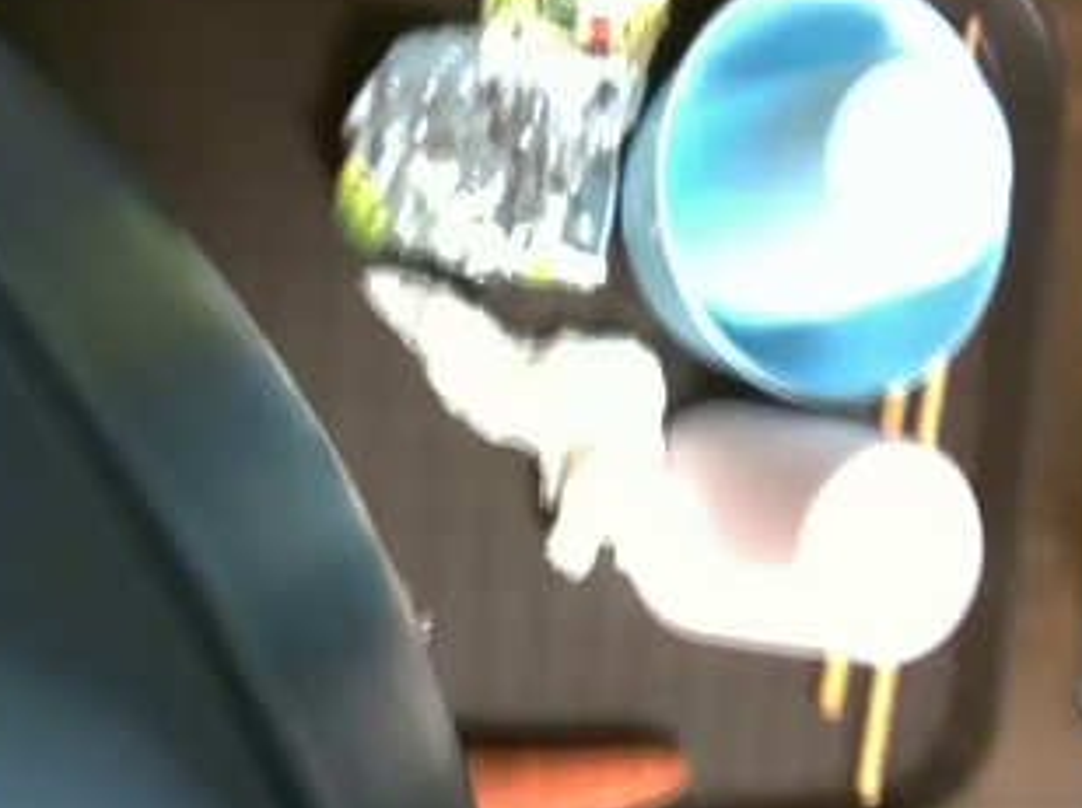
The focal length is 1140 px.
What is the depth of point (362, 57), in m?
0.32
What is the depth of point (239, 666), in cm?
6.2
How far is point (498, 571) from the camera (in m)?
0.34
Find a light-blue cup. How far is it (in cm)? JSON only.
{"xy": [817, 159], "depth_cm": 27.4}
